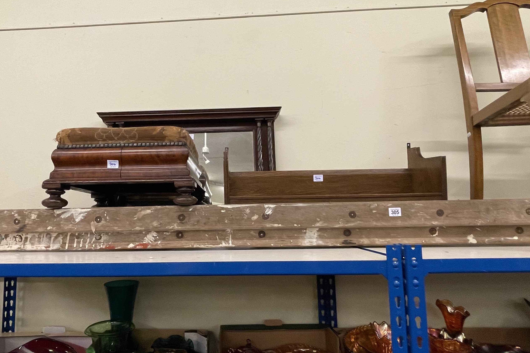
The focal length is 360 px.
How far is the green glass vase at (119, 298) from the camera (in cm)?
124.3
